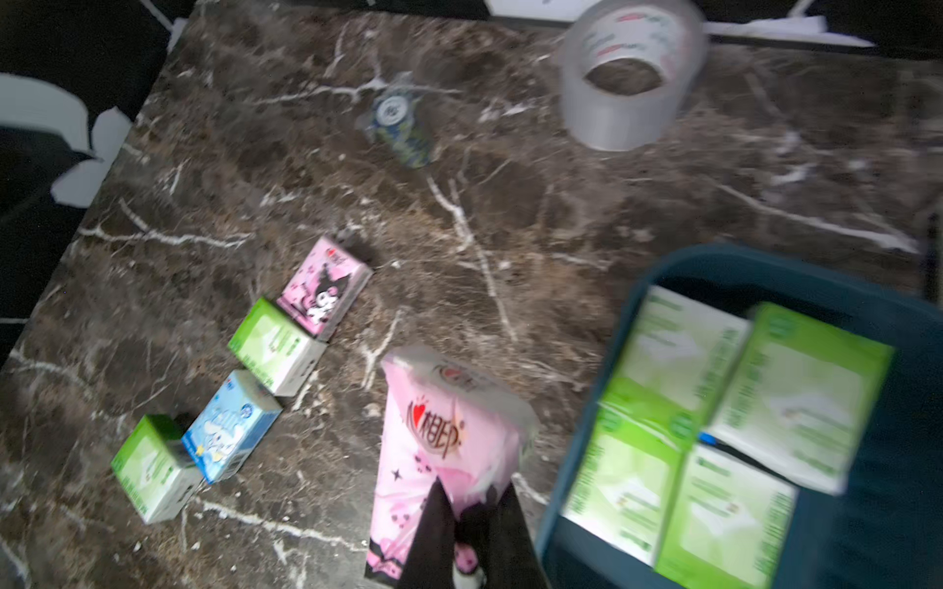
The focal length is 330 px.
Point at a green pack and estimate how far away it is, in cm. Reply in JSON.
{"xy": [803, 391], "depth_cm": 16.5}
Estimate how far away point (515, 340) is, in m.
0.266
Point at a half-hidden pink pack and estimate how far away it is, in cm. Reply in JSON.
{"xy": [459, 428], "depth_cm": 8.7}
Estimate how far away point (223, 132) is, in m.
0.404
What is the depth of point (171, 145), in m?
0.423
